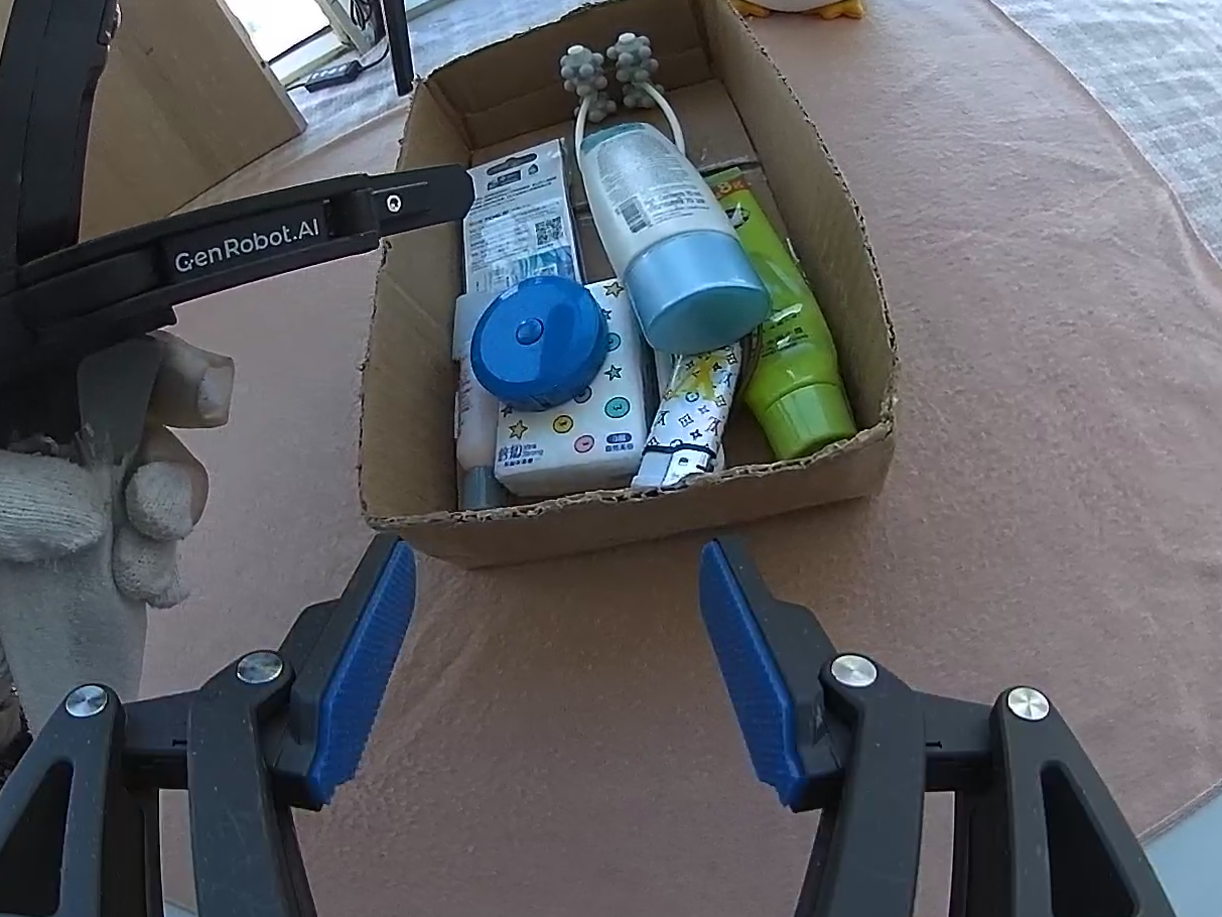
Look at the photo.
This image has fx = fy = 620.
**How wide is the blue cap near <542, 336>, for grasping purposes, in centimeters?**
Approximately 4.8 cm.

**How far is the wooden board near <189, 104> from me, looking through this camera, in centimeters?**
It's roughly 45.0 cm from the lens.

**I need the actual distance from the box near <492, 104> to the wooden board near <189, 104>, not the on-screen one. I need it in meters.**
Somewhere around 0.331 m.

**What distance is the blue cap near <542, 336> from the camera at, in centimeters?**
It's 21.2 cm away.

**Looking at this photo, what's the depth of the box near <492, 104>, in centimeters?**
The camera is 33.2 cm from the box near <492, 104>.

